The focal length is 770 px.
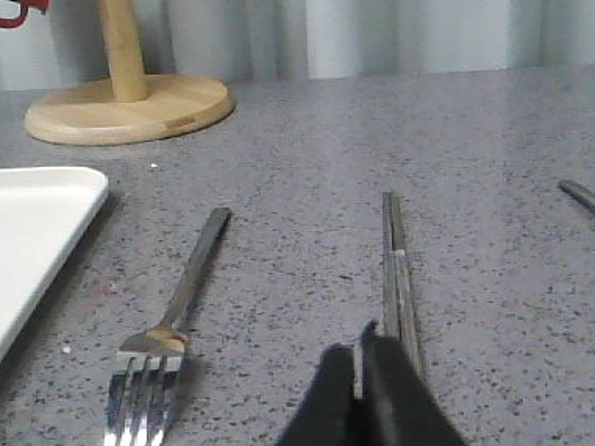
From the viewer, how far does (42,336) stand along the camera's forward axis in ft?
1.05

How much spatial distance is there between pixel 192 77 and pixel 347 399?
1.857 feet

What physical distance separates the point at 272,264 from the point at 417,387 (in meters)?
0.27

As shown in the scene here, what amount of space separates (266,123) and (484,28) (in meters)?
0.23

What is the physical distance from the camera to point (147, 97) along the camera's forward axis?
1.939 feet

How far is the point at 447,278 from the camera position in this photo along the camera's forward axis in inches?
13.31

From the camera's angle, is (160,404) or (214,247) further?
(214,247)

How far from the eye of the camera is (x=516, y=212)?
39.3cm

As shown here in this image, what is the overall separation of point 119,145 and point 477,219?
262mm

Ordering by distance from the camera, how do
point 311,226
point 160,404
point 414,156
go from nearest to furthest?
point 160,404 < point 311,226 < point 414,156

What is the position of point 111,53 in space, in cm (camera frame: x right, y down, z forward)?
(-13.6, -12.5, 57.3)

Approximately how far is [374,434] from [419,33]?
604mm

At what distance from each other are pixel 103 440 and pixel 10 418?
0.04 m

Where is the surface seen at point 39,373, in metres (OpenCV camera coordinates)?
(-0.095, 0.056, 0.297)

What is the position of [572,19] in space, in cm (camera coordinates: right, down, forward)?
(23.9, -17.7, 65.0)

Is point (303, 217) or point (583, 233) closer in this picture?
point (583, 233)

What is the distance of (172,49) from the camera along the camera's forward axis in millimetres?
671

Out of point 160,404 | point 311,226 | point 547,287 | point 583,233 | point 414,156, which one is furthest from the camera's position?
point 414,156

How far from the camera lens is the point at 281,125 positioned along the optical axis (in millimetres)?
552

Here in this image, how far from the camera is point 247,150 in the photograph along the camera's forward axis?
50.8cm

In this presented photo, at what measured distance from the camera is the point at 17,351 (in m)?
0.31

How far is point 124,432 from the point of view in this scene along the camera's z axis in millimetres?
260
